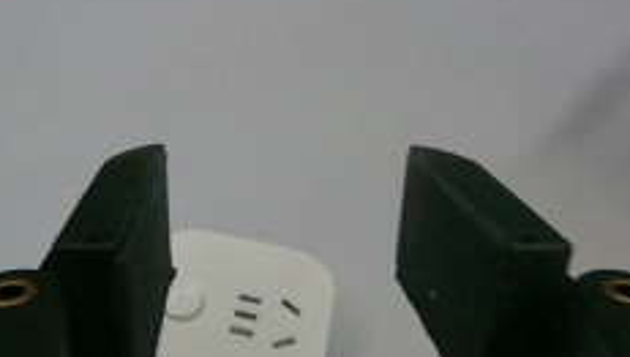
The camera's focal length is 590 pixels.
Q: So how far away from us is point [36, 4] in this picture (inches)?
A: ~14.0 in
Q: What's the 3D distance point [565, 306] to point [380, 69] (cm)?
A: ~27.8 cm
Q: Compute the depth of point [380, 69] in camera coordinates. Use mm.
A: ~347 mm
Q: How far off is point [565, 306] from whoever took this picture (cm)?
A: ~8.0 cm
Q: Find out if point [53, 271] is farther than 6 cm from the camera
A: Yes
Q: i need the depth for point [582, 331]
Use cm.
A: ~7.4 cm
